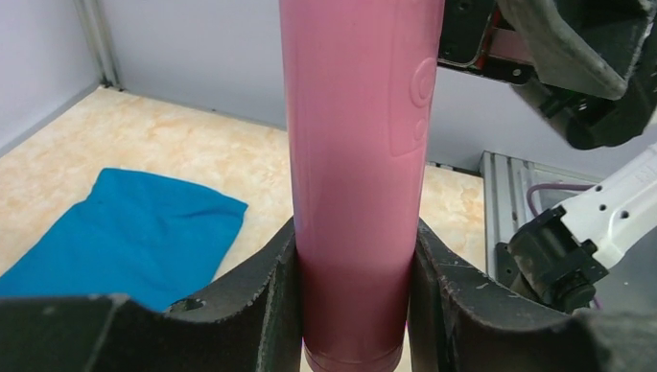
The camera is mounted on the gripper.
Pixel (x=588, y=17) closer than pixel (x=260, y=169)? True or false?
true
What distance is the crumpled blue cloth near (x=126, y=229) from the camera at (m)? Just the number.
0.529
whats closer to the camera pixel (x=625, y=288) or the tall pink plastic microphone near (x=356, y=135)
tall pink plastic microphone near (x=356, y=135)
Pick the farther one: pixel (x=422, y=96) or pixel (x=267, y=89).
pixel (x=267, y=89)
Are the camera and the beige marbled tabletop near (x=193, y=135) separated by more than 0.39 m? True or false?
true
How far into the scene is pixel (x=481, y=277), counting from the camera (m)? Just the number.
0.091
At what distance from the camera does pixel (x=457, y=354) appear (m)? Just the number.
0.069
